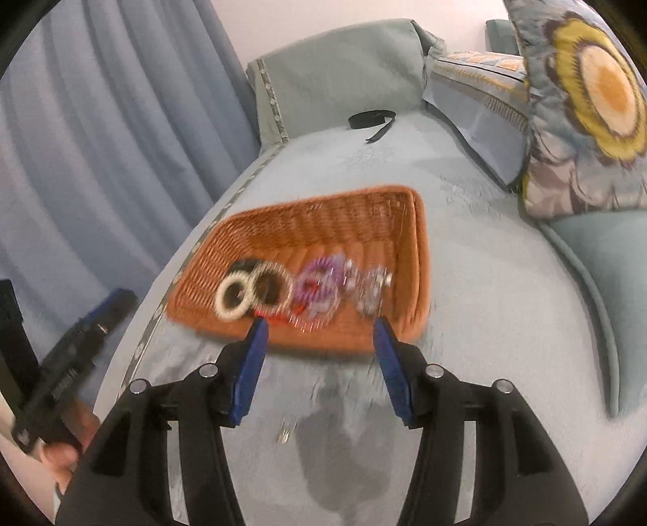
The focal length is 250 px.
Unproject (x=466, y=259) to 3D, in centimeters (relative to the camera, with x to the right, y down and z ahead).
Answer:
(16.4, -0.4, 25.0)

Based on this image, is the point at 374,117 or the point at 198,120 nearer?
the point at 198,120

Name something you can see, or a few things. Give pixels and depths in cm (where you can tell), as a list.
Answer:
- black strap [374,119]: 79.2 cm
- purple spiral ring [319,287]
- cream spiral ring [234,297]

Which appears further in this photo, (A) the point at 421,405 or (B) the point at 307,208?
(B) the point at 307,208

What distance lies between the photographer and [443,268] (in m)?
0.252

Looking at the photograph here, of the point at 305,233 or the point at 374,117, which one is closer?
the point at 305,233

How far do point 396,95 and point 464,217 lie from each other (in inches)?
30.88

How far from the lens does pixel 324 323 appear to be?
0.748ft

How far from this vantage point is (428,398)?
6.7 cm

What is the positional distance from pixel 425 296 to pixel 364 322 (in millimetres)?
78

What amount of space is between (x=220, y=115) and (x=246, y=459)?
3.662ft

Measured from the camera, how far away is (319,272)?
0.249 m

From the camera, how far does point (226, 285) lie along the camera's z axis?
270 mm

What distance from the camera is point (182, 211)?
0.706 meters

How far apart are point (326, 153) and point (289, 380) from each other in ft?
1.999

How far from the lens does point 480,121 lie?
376 mm

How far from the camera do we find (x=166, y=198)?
2.025 ft

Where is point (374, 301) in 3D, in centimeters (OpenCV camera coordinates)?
(4.9, 3.5, 22.7)
